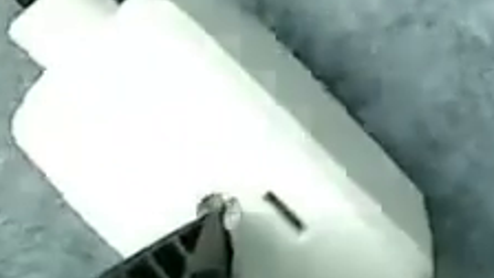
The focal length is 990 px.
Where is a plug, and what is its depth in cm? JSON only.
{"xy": [166, 107], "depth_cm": 11.4}
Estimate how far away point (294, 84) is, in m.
0.119
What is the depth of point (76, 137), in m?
0.117
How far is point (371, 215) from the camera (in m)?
0.118
